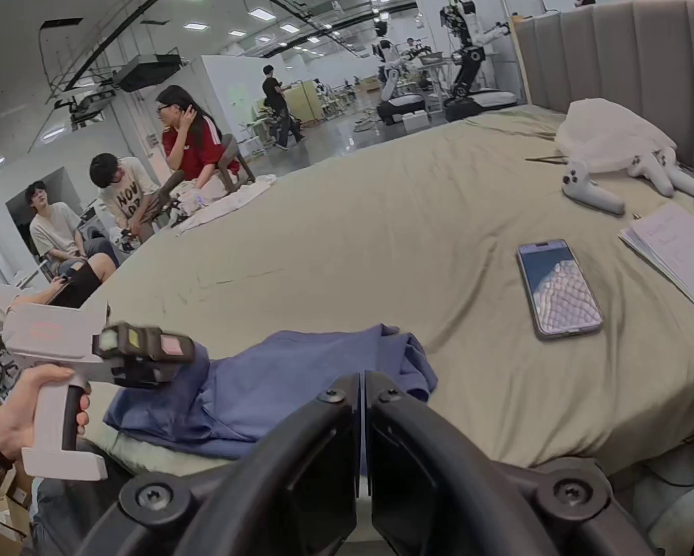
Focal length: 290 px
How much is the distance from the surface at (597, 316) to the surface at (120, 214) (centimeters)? 247.0
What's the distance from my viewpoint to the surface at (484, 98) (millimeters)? 2069
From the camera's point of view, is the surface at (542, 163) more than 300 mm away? Yes.
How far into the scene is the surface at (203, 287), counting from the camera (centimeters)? 59.2
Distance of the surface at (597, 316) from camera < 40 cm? Yes.
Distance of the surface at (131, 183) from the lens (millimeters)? 1698
